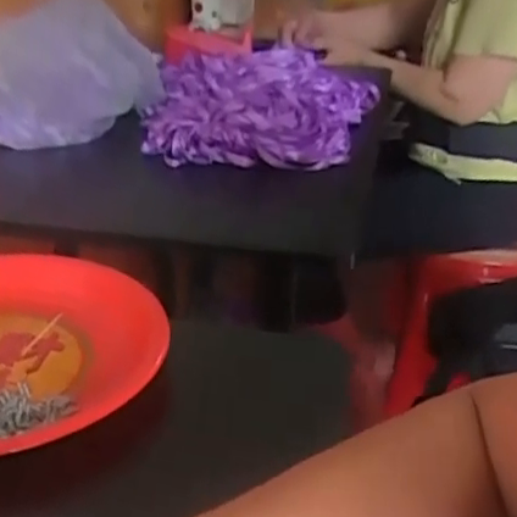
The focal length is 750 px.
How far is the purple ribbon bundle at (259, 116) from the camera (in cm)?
89.1
